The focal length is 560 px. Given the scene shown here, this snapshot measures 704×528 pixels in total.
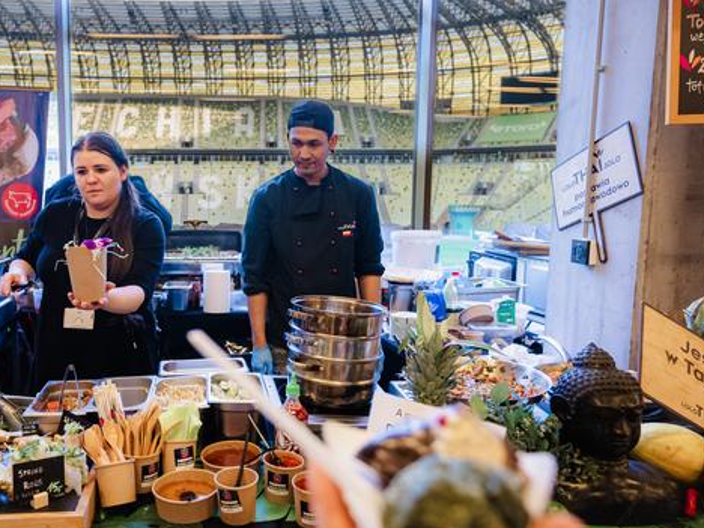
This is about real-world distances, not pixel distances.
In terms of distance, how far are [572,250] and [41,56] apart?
4.35m

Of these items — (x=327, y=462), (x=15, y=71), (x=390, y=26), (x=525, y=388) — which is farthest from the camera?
(x=390, y=26)

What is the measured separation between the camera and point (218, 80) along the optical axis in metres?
5.33

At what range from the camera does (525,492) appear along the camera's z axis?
53cm

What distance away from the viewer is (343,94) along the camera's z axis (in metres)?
5.74

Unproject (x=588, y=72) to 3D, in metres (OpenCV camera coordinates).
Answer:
(1.18, -0.96, 2.93)

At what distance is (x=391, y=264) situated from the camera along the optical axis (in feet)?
14.5

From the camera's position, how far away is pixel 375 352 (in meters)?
1.73

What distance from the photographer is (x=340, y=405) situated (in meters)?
1.70

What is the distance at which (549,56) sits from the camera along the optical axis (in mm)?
5215

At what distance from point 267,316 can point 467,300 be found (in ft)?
5.02

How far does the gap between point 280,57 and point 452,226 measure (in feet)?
7.58

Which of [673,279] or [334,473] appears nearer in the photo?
[334,473]

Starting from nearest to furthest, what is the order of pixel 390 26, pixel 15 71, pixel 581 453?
pixel 581 453 < pixel 15 71 < pixel 390 26

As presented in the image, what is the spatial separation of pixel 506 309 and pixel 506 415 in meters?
1.75

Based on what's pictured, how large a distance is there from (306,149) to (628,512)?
195 centimetres

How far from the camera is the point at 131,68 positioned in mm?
5060

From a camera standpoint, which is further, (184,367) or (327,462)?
(184,367)

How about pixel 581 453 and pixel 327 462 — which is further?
pixel 581 453

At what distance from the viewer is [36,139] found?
3936 mm

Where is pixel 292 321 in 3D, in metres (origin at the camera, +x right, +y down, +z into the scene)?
(-0.19, 0.18, 1.75)

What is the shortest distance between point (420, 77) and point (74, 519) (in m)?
4.56

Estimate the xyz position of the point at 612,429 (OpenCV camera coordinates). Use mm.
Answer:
(634, 406, 1402)
